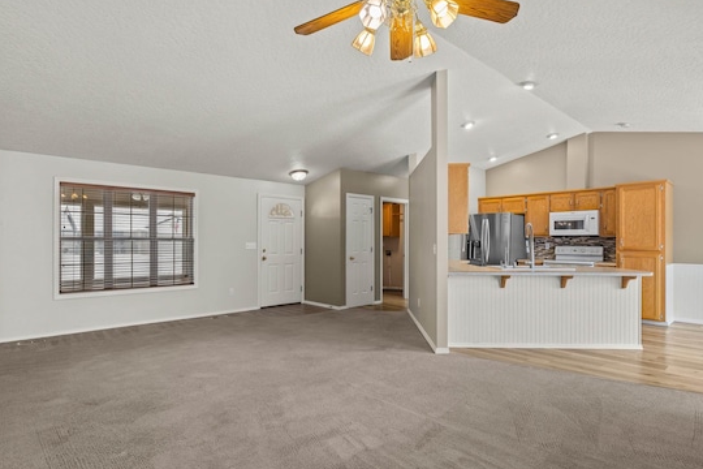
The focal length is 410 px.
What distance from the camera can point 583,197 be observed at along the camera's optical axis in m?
6.52

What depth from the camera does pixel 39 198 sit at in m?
4.85

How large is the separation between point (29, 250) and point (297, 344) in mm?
3377

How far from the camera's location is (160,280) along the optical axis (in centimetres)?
584

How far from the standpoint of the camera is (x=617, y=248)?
6018 millimetres

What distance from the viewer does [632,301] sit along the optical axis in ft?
14.5

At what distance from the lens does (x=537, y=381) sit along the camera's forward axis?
134 inches

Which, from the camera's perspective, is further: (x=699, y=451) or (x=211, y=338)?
(x=211, y=338)

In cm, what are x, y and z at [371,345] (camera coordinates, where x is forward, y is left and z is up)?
(453, -22, -124)

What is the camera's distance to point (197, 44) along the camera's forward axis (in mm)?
3208

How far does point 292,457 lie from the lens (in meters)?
2.18

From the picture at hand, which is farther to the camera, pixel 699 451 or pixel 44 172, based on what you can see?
pixel 44 172

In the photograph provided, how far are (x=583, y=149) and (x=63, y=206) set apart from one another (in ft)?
25.1

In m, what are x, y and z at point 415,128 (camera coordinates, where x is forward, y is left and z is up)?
(5.61, -0.87, 1.44)

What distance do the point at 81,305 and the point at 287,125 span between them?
3473mm

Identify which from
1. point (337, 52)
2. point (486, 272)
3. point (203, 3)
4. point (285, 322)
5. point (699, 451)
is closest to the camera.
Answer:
point (699, 451)

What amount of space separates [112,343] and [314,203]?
3966mm

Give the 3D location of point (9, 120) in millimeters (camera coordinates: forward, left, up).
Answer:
(3936, 3338, 1110)

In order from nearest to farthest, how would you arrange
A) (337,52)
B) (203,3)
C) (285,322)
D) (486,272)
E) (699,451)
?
1. (699,451)
2. (203,3)
3. (337,52)
4. (486,272)
5. (285,322)

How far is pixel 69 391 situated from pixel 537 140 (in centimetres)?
702

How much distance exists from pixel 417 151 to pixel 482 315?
304 cm

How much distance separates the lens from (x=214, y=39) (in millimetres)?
3183

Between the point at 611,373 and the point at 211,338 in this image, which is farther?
the point at 211,338
